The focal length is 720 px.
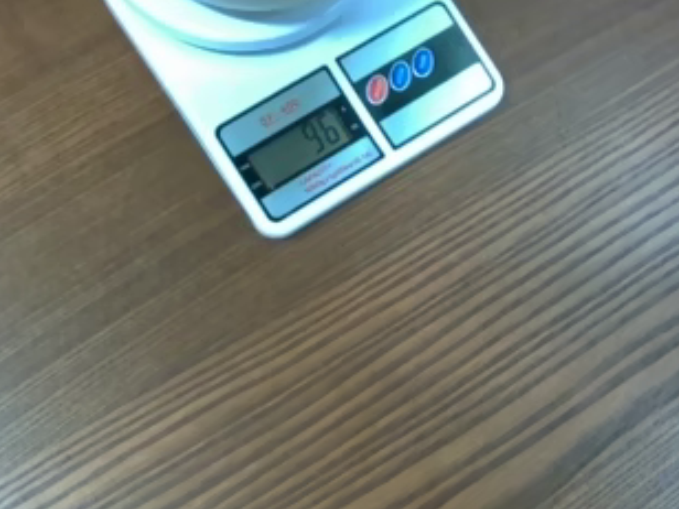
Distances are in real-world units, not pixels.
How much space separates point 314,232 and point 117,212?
0.098 metres

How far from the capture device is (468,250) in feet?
1.225

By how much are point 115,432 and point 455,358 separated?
0.168 m

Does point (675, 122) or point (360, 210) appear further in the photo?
point (675, 122)

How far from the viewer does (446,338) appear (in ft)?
1.179

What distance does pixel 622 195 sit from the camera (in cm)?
39.5

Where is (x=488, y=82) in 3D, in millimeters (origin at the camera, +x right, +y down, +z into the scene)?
(75, -87, 383)

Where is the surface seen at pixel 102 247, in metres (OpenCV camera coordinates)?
(-0.117, -0.003, 0.345)

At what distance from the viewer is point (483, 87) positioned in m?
0.382

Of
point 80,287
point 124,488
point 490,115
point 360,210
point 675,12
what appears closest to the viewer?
point 124,488

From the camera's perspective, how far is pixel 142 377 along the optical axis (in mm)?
331

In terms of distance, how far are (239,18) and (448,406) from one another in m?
0.212

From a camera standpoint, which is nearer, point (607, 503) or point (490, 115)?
point (607, 503)

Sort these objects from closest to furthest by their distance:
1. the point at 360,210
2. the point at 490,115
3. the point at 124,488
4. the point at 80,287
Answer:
the point at 124,488 → the point at 80,287 → the point at 360,210 → the point at 490,115

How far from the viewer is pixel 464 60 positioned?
38.2 centimetres

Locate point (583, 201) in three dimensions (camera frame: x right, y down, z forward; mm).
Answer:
(126, -27, 390)

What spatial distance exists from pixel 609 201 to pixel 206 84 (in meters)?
0.218

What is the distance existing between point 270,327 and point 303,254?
0.133 feet

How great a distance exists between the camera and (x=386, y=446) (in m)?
0.341

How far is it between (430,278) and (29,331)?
0.651 ft

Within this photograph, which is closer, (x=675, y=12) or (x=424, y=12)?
(x=424, y=12)

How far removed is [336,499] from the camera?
1.085 feet

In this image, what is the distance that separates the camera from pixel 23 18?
372mm
